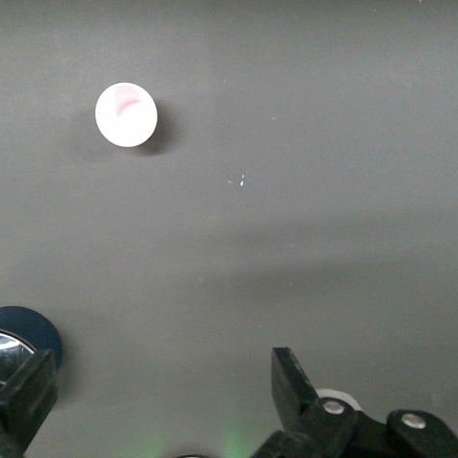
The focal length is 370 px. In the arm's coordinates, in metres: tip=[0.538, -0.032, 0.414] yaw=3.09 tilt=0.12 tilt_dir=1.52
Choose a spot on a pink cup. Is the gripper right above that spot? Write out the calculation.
Pink cup: pixel (126, 114)
Spot straight below the gripper: (181, 217)
Offset right in the image ≈ -0.071 m
Offset up in the image ≈ 0.150 m
Image right, in the arm's axes = (cos(yaw), sin(yaw)) = (cos(3.09), sin(3.09)) = (-0.999, 0.052)
Image up, in the arm's axes = (-sin(yaw), cos(yaw)) = (-0.052, -0.999)
Move = offset right × image right + offset up × image up = -0.071 × (-0.999, 0.052) + 0.150 × (-0.052, -0.999) = (0.063, -0.154) m
New position = tip + move = (0.538, -0.032) + (0.063, -0.154) = (0.601, -0.186) m
Distance to move = √(0.063² + (-0.154)²) = 0.166 m
Lined up (within 0.02 m)? 0.166 ≥ 0.02, so no
